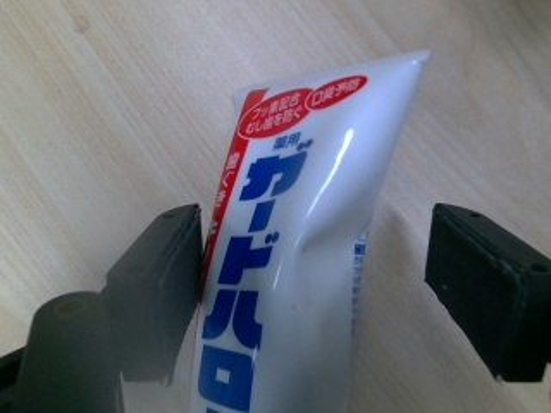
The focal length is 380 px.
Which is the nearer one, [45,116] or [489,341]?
[489,341]

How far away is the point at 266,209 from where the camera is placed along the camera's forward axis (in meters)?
0.090

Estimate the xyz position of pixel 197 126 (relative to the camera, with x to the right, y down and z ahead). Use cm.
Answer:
(-2.6, -2.7, 12.6)

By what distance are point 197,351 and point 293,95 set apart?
67 mm

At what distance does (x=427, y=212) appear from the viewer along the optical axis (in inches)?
4.77

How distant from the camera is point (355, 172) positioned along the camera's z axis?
2.83 inches

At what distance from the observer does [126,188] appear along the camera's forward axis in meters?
0.125

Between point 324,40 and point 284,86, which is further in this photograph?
point 324,40

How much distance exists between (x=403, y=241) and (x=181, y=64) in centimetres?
9.5

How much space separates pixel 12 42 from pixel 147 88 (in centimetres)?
5.1

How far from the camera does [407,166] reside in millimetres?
122

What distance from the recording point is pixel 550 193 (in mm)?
120

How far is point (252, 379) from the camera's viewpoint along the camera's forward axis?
80 mm

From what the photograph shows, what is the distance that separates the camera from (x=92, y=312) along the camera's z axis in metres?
0.062

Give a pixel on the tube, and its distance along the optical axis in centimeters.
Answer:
[297, 233], 7.9 centimeters

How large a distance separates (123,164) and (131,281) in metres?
0.071

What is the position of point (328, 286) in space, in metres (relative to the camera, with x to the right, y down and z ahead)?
(0.011, 0.016, 0.075)
